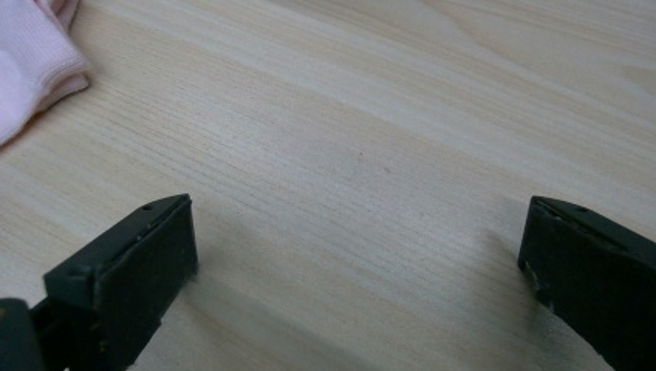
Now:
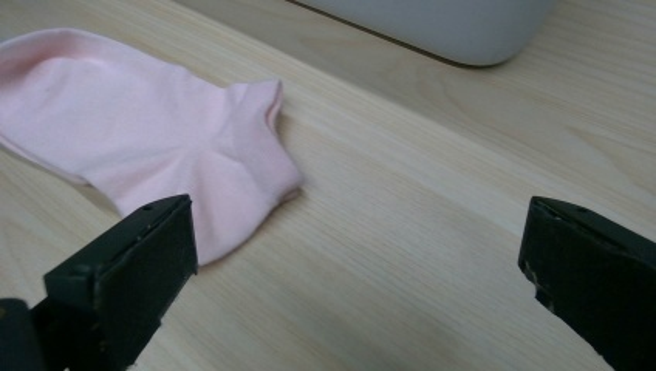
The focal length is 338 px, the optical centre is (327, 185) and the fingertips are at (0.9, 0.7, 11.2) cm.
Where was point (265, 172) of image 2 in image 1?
[28, 53]
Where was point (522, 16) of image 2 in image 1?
out of view
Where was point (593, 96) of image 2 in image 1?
out of view
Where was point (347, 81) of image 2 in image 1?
out of view
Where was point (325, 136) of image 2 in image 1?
[133, 24]
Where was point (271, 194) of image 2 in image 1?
[36, 78]
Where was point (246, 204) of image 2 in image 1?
[9, 96]
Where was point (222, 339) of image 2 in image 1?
out of view
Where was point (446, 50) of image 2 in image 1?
out of view
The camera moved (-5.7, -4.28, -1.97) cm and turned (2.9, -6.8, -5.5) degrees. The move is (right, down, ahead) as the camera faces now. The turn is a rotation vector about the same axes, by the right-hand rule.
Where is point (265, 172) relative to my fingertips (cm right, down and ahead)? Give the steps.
Same point in image 1: (28, 53)
Lens distortion: small
Corrected for the turn = (28, 53) rotated by (-2.9, 6.8, 5.5) degrees = (109, 60)
Disparity in x = 109 - 265 = -156 px
Pixels from centre = 109 - 327 = -218 px
Depth = (focal length * move right - pixels from centre * move ahead) / disparity = (338 * (-5.7) - (-218) * (-1.97)) / (-156) = (-1926.6 - 429.46) / (-156) = -2356.06 / (-156) = 15.1 cm
Right of the camera = (x - centre x) * depth / focal length = (265 - 327) * 15.1 / 338 = -2.8 cm
Down from the camera = (y - centre y) * depth / focal length = (172 - 185) * 15.1 / 338 = -0.6 cm
Offset = (right, down, depth) - fingertips = (-2.8, -0.6, 15.1) - (0.9, 0.7, 11.2) = (-3.7, -1.3, 3.9) cm
Between the fingers? no
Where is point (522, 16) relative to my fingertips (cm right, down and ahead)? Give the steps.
Same point in image 1: out of view, so can't triangulate
Depth ~ 15.5 cm
Right of the camera ~ 9.0 cm
Down from the camera ~ -7.9 cm
Offset = (right, down, depth) - fingertips = (9.0, -7.9, 15.5) - (0.9, 0.7, 11.2) = (8.1, -8.6, 4.3) cm
Between the fingers? no
